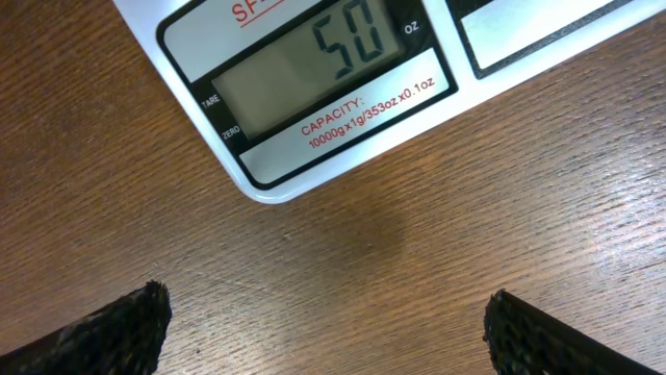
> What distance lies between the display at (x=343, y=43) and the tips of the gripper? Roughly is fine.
7 centimeters
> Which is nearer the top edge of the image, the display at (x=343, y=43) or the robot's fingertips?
the display at (x=343, y=43)
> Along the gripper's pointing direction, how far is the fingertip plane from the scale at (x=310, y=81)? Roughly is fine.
3 centimeters
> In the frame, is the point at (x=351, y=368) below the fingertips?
yes
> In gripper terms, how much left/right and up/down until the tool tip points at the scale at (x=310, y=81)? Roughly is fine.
left: 1 centimeter, then up: 6 centimeters
